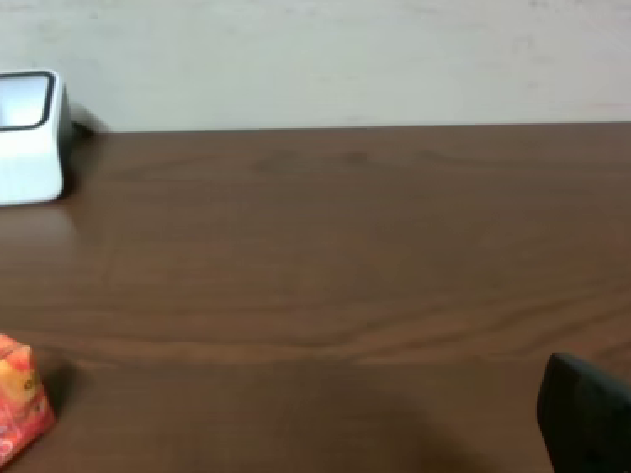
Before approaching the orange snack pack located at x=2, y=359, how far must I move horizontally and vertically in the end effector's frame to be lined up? Left 11.6 cm, down 9.3 cm.
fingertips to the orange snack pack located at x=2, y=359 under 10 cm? No.
